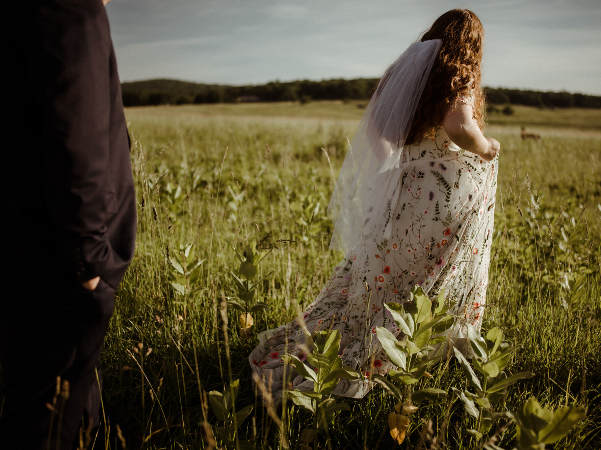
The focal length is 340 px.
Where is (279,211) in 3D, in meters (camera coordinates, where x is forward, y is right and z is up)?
(4.01, -0.24, 0.15)

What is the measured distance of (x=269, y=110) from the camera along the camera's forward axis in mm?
36021

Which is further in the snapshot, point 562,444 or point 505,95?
point 505,95

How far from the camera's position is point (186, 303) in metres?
2.04

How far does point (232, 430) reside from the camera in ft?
4.19

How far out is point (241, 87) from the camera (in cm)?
4340

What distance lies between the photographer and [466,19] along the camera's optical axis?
180cm

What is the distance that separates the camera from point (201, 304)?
7.69ft

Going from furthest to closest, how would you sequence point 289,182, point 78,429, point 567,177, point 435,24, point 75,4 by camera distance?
point 567,177, point 289,182, point 435,24, point 78,429, point 75,4

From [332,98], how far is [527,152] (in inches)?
1499

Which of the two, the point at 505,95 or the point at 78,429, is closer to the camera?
the point at 78,429

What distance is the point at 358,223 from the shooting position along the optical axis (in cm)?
224

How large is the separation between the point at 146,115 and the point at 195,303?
77.6 feet

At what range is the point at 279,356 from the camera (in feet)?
6.31

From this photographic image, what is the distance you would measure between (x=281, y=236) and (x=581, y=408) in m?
2.39

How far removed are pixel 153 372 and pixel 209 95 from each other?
138 feet

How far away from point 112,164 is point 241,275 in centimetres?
104

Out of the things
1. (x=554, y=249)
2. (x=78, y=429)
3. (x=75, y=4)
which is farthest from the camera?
(x=554, y=249)

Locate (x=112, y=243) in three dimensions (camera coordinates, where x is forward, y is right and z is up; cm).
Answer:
(110, -59, -6)

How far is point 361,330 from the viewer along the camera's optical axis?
196 centimetres

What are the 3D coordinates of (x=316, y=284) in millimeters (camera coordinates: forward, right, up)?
(2597, 126, -449)

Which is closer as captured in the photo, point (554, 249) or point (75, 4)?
point (75, 4)

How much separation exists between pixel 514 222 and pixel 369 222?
1.70 metres
